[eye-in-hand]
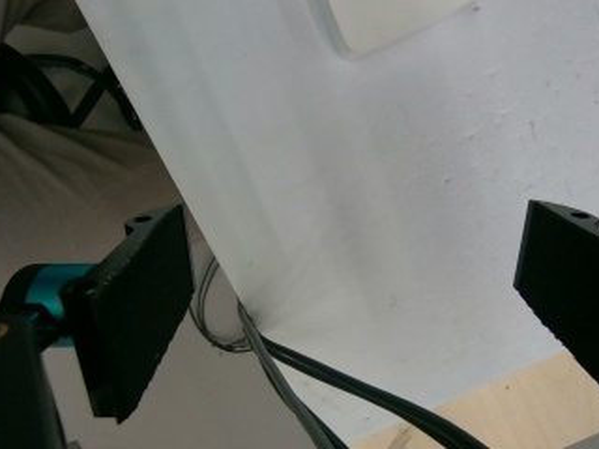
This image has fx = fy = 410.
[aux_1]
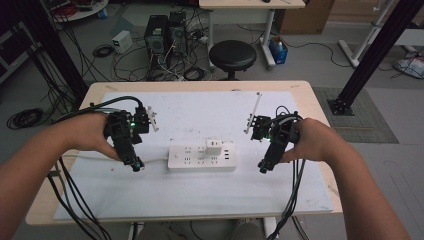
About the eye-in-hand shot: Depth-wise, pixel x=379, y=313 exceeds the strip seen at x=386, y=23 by 7.5 cm.
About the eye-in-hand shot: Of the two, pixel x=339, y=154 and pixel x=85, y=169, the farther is pixel x=85, y=169.
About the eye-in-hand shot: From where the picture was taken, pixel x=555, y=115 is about 27.2 cm away.
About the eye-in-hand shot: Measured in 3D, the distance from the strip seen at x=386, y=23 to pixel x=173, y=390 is 105.0 cm.
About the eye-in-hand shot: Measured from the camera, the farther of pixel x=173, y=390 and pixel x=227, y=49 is pixel x=173, y=390.
